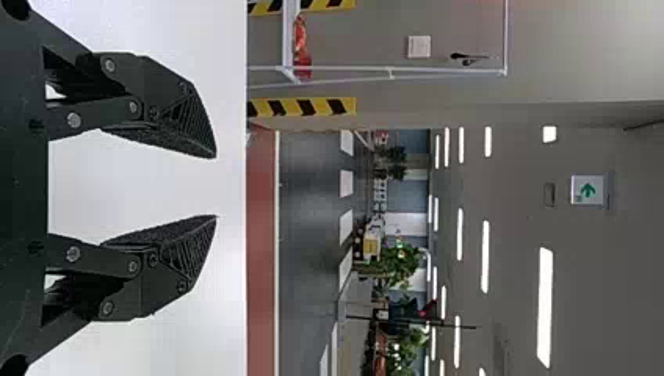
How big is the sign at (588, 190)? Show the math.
Physical span ≈ 21.8 cm
Opposite edges: (588, 176), (588, 204)
Span in pixels = 204 - 176 = 28 px
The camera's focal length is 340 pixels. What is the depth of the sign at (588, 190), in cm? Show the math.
Depth = focal length * physical span / span in pixels = 340 * 21.8 / 28 = 264.7 cm
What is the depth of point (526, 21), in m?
1.819
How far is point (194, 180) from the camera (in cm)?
39.8
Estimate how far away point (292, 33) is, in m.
1.792
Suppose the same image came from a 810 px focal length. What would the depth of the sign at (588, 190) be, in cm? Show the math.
Depth = focal length * physical span / span in pixels = 810 * 21.8 / 28 = 630.6 cm
